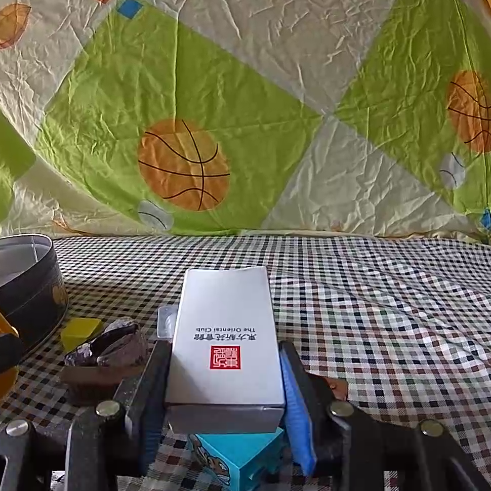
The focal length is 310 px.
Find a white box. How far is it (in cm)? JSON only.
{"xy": [225, 384], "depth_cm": 9.9}
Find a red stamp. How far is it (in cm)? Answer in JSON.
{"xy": [225, 357], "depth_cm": 10.9}
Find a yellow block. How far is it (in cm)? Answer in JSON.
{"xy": [79, 330], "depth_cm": 23.3}
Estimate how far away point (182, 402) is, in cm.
9.3
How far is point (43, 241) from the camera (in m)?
0.357
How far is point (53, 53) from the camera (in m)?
0.415
